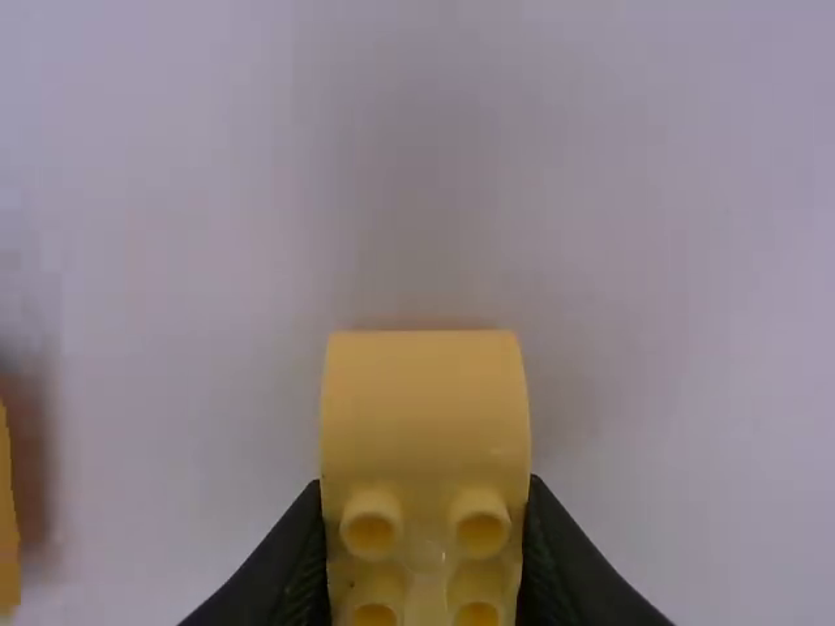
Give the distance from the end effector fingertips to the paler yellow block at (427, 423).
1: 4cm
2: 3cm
2
